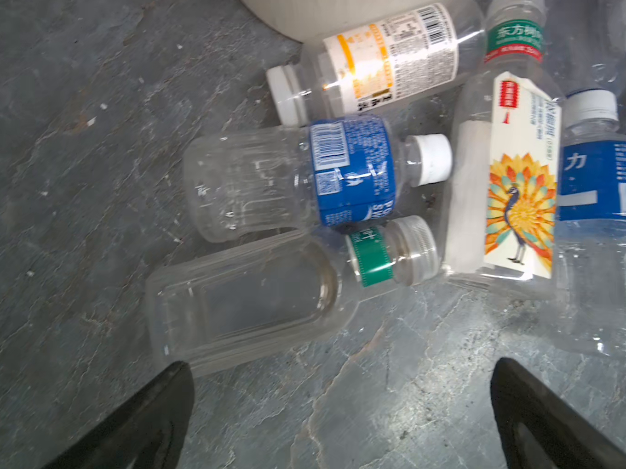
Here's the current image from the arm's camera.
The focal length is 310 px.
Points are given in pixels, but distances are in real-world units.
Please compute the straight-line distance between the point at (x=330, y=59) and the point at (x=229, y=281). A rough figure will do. About 14 cm apart.
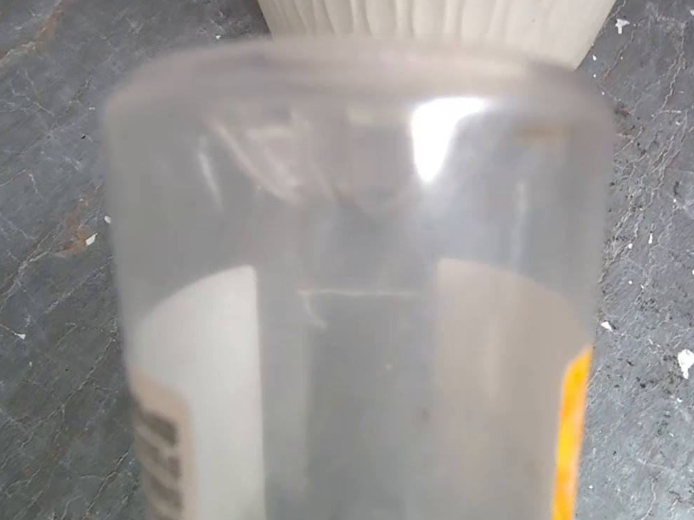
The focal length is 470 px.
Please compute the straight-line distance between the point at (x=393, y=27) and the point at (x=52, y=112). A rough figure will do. About 24 cm apart.
